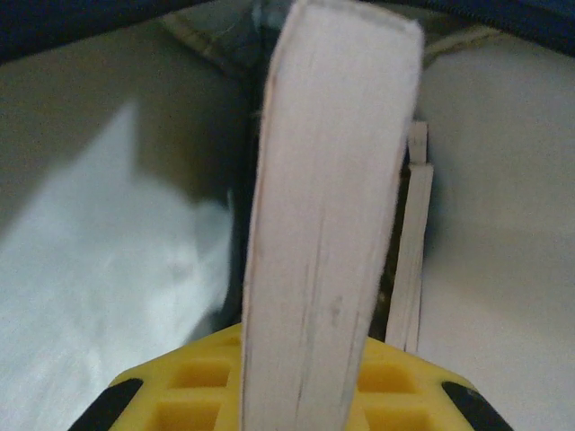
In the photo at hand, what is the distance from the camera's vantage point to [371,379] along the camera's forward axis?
0.235ft

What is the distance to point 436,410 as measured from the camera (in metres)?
0.056

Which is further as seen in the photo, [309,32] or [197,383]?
[197,383]

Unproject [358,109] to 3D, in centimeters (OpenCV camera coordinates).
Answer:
(0.9, -1.4, 4.6)

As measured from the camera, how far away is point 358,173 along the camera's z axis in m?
0.047

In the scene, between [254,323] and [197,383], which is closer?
[254,323]

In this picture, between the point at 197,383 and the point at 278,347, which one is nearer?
the point at 278,347

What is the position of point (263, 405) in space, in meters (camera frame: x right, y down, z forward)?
(-0.003, 0.027, 0.051)

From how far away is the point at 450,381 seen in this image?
0.064 meters

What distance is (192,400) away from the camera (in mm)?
59

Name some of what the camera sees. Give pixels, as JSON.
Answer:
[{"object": "thin pale board", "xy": [412, 260]}]

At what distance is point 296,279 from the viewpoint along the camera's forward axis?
49mm

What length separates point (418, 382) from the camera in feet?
0.208

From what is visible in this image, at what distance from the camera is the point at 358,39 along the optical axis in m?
0.045

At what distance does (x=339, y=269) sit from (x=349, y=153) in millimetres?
16

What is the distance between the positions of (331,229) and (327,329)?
1.4 cm

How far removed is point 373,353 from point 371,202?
0.135 feet
